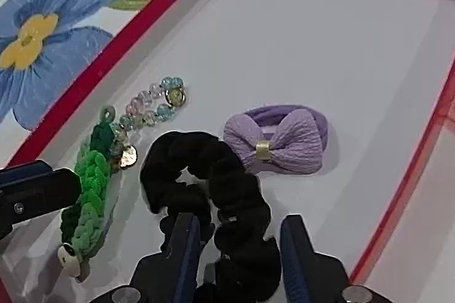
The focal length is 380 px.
If you read the photo like a line of English text, does the shallow red-rimmed tray located at (x=364, y=36) come before or after the middle?
after
After mirroring the image top-to-bottom, which would appear higher, the black scrunchie located at (x=248, y=269) or the purple scrunchie located at (x=282, y=136)?
the black scrunchie
